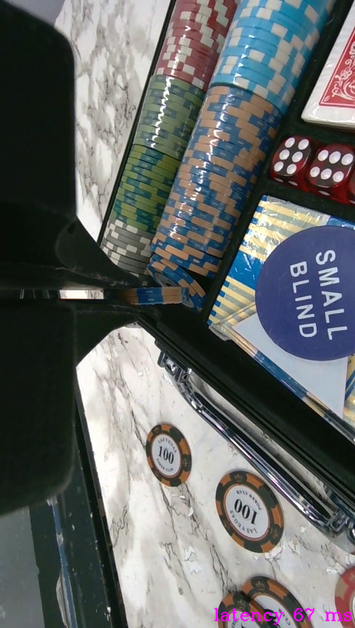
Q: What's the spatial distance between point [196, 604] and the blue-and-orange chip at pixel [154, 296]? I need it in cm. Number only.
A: 19.7
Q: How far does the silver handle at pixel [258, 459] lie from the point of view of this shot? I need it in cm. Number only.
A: 16.0
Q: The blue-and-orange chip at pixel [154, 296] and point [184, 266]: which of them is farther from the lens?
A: point [184, 266]
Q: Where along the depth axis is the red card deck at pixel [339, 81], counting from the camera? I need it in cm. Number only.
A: 12.2
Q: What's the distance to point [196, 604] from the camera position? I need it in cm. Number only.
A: 19.5
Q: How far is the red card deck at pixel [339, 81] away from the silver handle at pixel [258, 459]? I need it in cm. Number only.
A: 16.8
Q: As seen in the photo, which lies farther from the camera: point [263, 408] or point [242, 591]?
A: point [242, 591]
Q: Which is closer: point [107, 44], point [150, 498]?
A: point [150, 498]
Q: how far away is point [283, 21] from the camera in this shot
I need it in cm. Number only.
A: 12.1
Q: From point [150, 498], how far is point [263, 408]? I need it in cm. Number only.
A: 14.7
